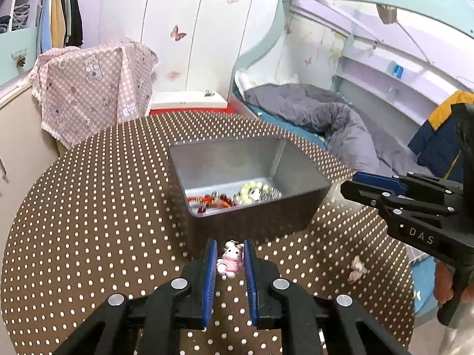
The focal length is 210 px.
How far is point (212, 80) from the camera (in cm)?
153.7
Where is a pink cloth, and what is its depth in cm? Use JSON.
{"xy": [86, 91], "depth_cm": 68.2}
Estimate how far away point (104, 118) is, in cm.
79.0
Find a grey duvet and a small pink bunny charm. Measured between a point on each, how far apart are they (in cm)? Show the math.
Grey duvet: at (356, 140), depth: about 80.4 cm
Small pink bunny charm: at (229, 265), depth: about 12.1 cm
Gap across the image: about 65.1 cm
Depth gap = 80.4 - 12.1 = 68.3 cm
Total distance = sqrt(gap across the image^2 + depth gap^2) = sqrt(65.1^2 + 68.3^2) = 94.4 cm
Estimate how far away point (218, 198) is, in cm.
23.8
